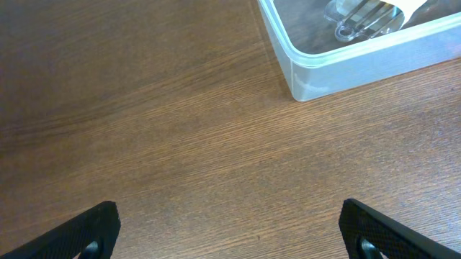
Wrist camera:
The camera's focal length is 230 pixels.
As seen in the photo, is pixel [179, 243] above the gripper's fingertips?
no

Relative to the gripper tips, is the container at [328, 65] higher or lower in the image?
higher

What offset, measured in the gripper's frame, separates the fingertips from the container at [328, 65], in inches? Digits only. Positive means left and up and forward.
-2.6, 1.7, 3.5

